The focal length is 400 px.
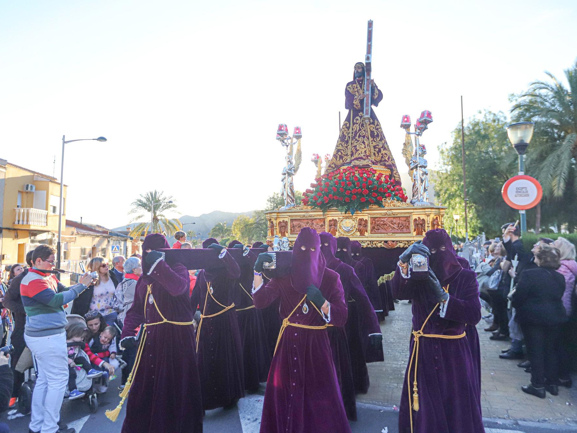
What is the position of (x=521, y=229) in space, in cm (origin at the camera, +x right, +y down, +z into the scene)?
(447, 26, 766)

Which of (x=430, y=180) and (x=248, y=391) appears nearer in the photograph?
(x=248, y=391)

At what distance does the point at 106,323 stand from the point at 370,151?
6.95 m

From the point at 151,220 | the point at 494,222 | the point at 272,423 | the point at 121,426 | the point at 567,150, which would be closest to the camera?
the point at 272,423

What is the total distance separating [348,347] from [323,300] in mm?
2020

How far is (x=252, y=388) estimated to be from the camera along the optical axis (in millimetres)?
5542

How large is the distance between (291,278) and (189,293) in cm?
133

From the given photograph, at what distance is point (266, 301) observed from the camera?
3651mm

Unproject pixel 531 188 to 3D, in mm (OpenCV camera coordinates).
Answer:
(4067, -472, 6697)

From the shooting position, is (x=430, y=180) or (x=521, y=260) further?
(x=430, y=180)

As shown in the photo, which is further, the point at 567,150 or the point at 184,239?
the point at 567,150

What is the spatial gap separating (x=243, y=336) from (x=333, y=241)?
1.87 metres

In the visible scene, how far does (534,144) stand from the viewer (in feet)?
69.3

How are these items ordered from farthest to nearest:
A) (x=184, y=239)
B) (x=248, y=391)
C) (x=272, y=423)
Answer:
(x=184, y=239) > (x=248, y=391) > (x=272, y=423)

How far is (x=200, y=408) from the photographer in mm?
4020

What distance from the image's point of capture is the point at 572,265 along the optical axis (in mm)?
5747

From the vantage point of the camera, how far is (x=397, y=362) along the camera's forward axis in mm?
6814

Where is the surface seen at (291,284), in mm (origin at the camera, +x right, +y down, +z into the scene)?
(30, 603, 3562)

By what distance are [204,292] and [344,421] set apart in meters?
2.59

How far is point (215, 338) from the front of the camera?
4989 millimetres

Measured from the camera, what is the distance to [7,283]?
26.4ft

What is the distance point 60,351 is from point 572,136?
22.5 m

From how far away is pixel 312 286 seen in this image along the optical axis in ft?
11.1
